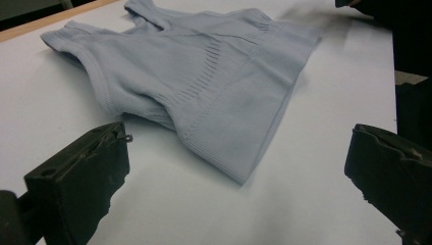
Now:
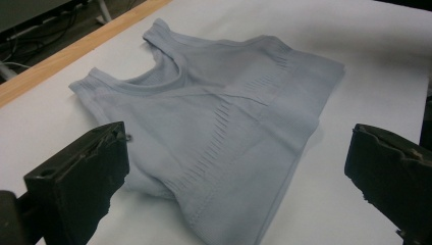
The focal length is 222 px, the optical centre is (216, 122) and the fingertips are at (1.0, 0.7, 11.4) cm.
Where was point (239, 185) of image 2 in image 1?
[235, 106]
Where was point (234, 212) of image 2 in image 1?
[232, 129]
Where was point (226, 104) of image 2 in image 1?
[216, 42]
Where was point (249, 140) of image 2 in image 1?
[241, 71]
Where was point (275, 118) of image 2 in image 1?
[266, 55]
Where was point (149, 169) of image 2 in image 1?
[136, 87]
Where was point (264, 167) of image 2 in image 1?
[258, 96]
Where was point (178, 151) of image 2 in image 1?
[169, 78]
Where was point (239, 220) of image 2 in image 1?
[238, 136]
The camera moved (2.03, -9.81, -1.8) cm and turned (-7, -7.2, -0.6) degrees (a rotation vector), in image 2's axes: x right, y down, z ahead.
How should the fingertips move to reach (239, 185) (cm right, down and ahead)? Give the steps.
In image 1: (235, 106)
Lens distortion: small
Without the rotation = (235, 106) rotated by (7, 7.2, 0.6) degrees = (264, 78)
Parallax in y = 78 − 185 = -107 px
Pixels from centre = 78 − 122 = -44 px
Depth = (focal length × move down − pixels from centre × move ahead) / parallax = (222 × (-9.81) − (-44) × (-1.8)) / (-107) = (-2177.82 − 79.2) / (-107) = -2257.02 / (-107) = 21.1 cm
Right of the camera = (x − centre x) × depth / focal length = (239 − 216) × 21.1 / 222 = 2.2 cm
Down from the camera = (y − centre y) × depth / focal length = (185 − 122) × 21.1 / 222 = 6.0 cm
From the fingertips = (right, down, depth) − fingertips = (2.2, 6.0, 21.1) − (1.0, 0.7, 11.4) = (1.2, 5.3, 9.7) cm
Would closing now pinch that exact spot? no
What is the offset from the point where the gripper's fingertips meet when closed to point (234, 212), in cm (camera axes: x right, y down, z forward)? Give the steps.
In image 1: (232, 129)
Lens distortion: small
Without the rotation = (232, 129) rotated by (7, 7.2, 0.6) degrees = (261, 102)
Parallax in y = 102 − 212 = -110 px
Pixels from centre = 102 − 122 = -20 px
Depth = (focal length × move down − pixels from centre × move ahead) / parallax = (222 × (-9.81) − (-20) × (-1.8)) / (-110) = (-2177.82 − 36) / (-110) = -2213.82 / (-110) = 20.1 cm
Right of the camera = (x − centre x) × depth / focal length = (234 − 216) × 20.1 / 222 = 1.6 cm
Down from the camera = (y − centre y) × depth / focal length = (212 − 122) × 20.1 / 222 = 8.1 cm
From the fingertips = (right, down, depth) − fingertips = (1.6, 8.1, 20.1) − (1.0, 0.7, 11.4) = (0.6, 7.4, 8.7) cm
Would closing now pinch that exact spot? no
